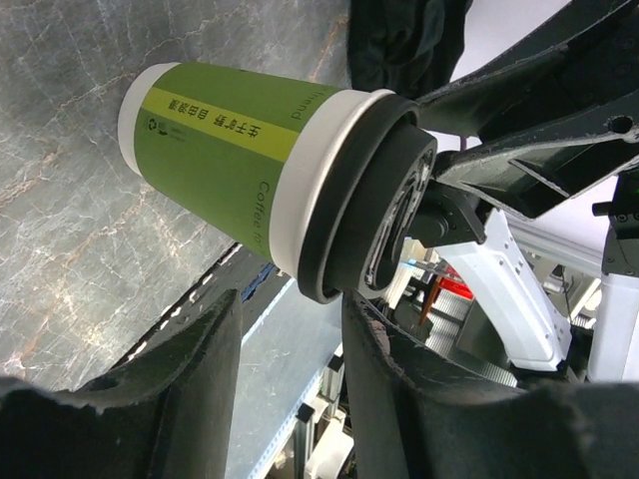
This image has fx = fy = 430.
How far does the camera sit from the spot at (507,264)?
approximately 16.6 inches
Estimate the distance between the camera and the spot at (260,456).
approximately 25.4 inches
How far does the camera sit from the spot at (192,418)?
approximately 2.9 inches
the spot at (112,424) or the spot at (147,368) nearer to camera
the spot at (112,424)
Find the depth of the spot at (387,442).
approximately 2.9 inches
